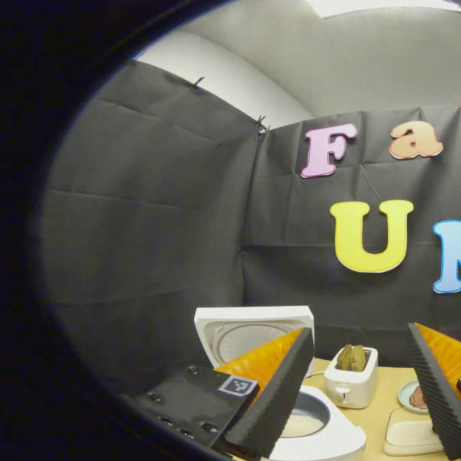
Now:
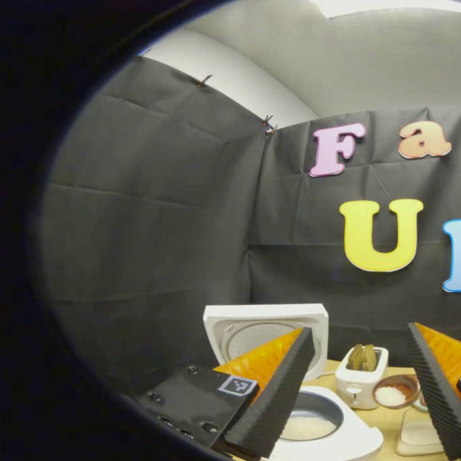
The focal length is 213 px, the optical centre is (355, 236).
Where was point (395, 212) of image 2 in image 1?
[385, 213]
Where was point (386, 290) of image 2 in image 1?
[376, 291]
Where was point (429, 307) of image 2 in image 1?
[420, 308]
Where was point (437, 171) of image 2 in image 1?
[428, 171]
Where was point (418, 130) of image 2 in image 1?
[409, 130]
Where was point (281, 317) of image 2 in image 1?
[268, 319]
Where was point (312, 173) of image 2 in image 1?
[303, 174]
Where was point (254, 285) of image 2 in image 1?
[247, 286]
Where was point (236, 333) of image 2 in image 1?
[226, 334]
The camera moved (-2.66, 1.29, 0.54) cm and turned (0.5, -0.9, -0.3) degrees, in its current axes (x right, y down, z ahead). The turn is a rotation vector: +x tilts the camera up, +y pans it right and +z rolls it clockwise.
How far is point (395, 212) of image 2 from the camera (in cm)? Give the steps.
Match in image 1: (385, 213)
Lens distortion: small
Corrected for the turn = (385, 213) rotated by (-0.5, 0.9, 0.3) degrees = (389, 215)
Parallax in x = 389 - 395 = -6 px, too small to triangulate
Depth by eye ≈ 87.7 cm
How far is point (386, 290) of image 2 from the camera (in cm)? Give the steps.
Match in image 1: (376, 291)
Lens distortion: too large to triangulate
Depth by eye ≈ 83.1 cm
